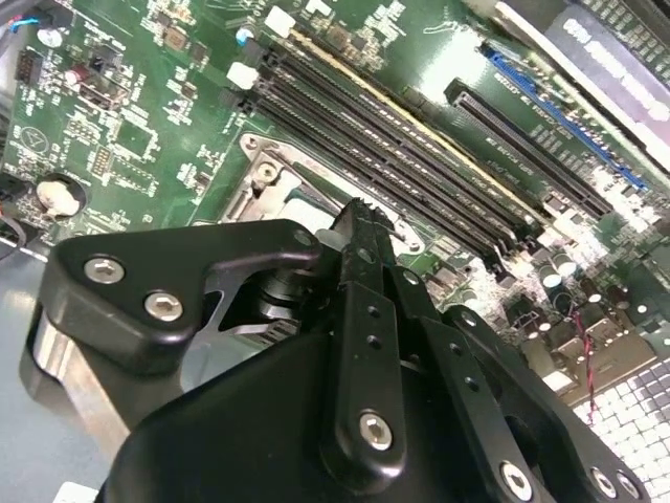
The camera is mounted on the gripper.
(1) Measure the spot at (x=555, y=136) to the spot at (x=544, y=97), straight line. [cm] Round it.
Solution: Approx. 4 cm.
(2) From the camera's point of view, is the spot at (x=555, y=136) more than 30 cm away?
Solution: No.
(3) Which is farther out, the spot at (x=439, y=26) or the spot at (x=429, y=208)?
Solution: The spot at (x=429, y=208).
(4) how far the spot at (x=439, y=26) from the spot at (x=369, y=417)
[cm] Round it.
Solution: Approx. 14 cm.
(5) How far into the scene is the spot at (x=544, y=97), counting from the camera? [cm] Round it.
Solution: Approx. 14 cm.
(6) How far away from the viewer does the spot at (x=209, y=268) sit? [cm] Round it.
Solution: Approx. 8 cm.
